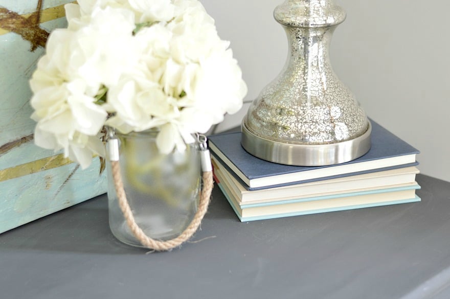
Query: How wide is the metal clamp on rope @ 204,154 from the gripper's point of view, in centimeters? Answer in JSON.
Result: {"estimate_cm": 0.9}
Query: What's the real length of the brushed metal base ring @ 305,150, longest dimension, in centimeters? Answer in JSON.
Result: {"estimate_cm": 13.3}
Query: The glass jar vase @ 154,188: how wide, in centimeters? Answer in JSON.
Result: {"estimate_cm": 9.1}
Query: In person, which is bigger, the cream colored book @ 320,185 or the metal clamp on rope @ 204,154? Answer in JSON.
Result: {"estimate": "cream colored book"}
